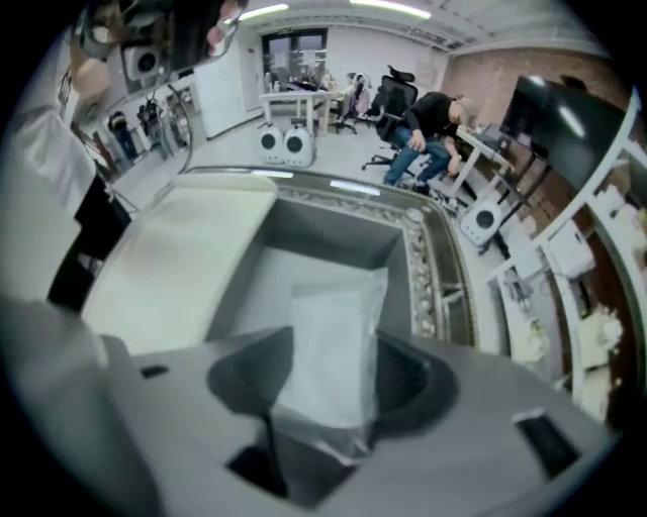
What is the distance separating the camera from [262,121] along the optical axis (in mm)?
3015

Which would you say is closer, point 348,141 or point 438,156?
point 438,156

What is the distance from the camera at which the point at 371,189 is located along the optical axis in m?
0.267

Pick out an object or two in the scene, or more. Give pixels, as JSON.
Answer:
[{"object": "bandage box", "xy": [333, 342]}, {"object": "open box", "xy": [335, 226]}]

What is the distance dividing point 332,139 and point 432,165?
1.735 m

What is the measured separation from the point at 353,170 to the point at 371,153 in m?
0.725

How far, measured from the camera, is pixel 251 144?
6.712 feet

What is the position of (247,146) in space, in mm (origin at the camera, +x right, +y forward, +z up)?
(-1310, 2004, 1752)

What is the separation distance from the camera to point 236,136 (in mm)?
2355

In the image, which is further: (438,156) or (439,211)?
(438,156)

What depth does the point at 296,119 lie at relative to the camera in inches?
50.19

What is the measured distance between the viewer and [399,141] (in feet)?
3.964

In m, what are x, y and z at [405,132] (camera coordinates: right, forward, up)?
(0.737, 1.107, 1.142)

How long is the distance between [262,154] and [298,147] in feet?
1.557

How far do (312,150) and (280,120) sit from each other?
9.073ft

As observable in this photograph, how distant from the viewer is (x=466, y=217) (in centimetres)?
114.3

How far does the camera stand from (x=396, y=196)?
0.265 m
